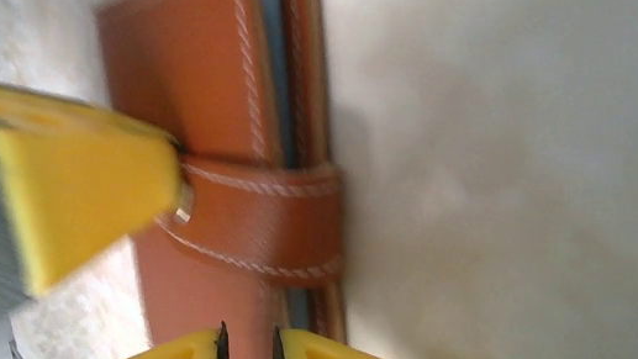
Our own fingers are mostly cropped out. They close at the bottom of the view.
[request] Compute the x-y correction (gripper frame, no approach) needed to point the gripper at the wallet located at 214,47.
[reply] The gripper should go 0.7 cm left and 5.2 cm up.
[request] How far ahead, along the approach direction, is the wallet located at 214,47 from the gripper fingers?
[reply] The wallet located at 214,47 is 2.8 cm ahead.
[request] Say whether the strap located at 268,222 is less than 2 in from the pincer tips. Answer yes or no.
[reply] yes
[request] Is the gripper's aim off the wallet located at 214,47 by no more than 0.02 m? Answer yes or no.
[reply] no
